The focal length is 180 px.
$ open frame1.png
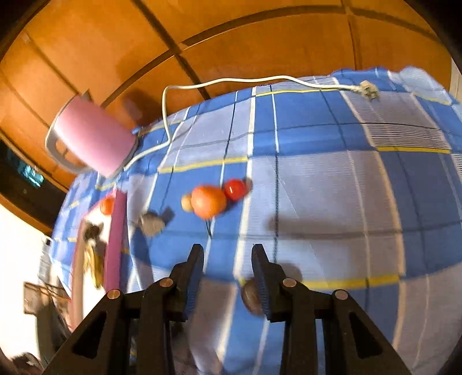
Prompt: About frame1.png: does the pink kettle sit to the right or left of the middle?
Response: left

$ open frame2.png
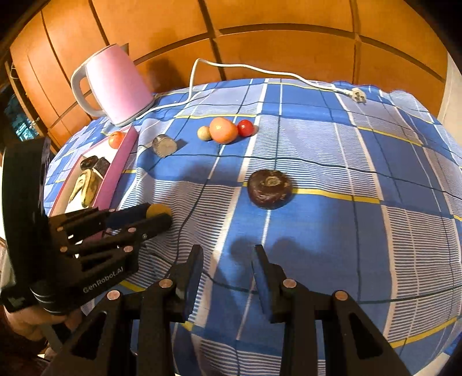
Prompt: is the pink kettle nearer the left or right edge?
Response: left

